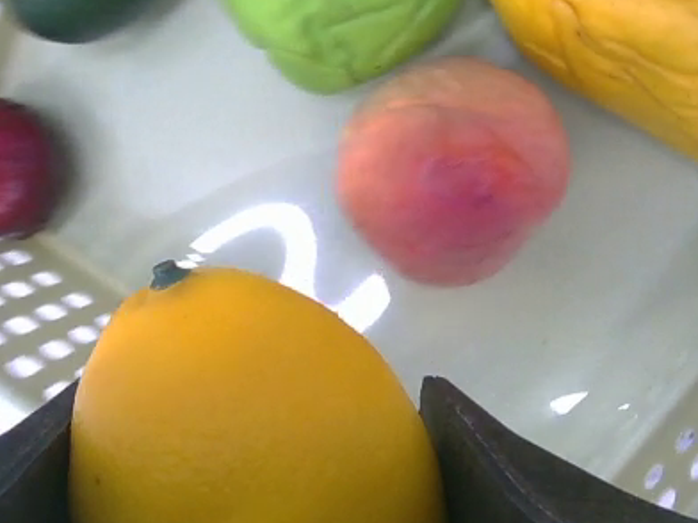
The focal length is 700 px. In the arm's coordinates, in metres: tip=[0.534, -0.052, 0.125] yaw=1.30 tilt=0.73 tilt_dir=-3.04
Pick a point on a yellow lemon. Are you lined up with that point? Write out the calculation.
Yellow lemon: pixel (257, 493)
Going straight down, the gripper lands at: (271, 393)
Gap right in the image ≈ 0.017 m
Gap up in the image ≈ 0.006 m, after correcting for the viewing angle (in raw pixels, the point is below the landing spot)
Image right, in the arm's axes = (cos(yaw), sin(yaw)) = (cos(1.30), sin(1.30)) = (0.267, 0.964)
Image up, in the arm's axes = (-sin(yaw), cos(yaw)) = (-0.964, 0.267)
Move = gap right × image right + gap up × image up = 0.017 × (0.267, 0.964) + 0.006 × (-0.964, 0.267) = (-0.001, 0.018) m
Target = tip + move = (0.534, -0.052) + (-0.001, 0.018) = (0.533, -0.034) m
Distance to move = √((-0.001)² + 0.018²) = 0.018 m
Lined up (within 0.02 m)? 0.018 < 0.02, so yes
